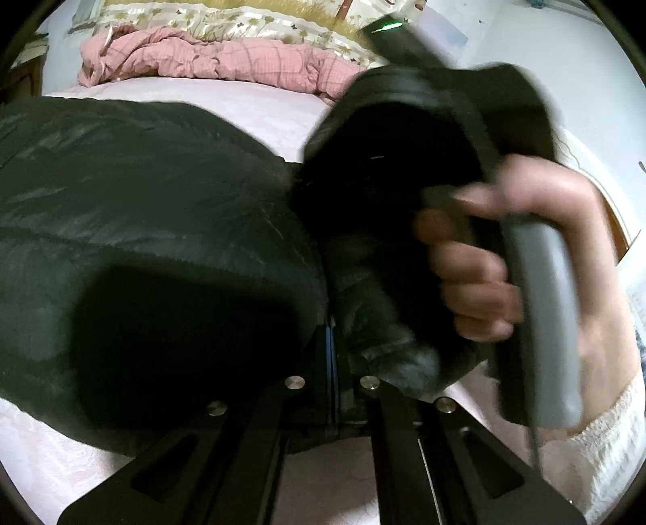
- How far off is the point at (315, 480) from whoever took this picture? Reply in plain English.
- In this image, the depth of the point at (315, 480) is roughly 8.4 cm.
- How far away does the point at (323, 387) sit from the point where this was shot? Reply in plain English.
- The point at (323, 387) appears at a camera distance of 7.3 cm.
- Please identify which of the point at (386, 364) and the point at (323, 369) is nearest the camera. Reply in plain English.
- Of the point at (386, 364) and the point at (323, 369), the shallower in depth is the point at (323, 369).
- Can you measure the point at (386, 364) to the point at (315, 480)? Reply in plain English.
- The 3D distance between the point at (386, 364) and the point at (315, 480) comes to 6.7 cm.
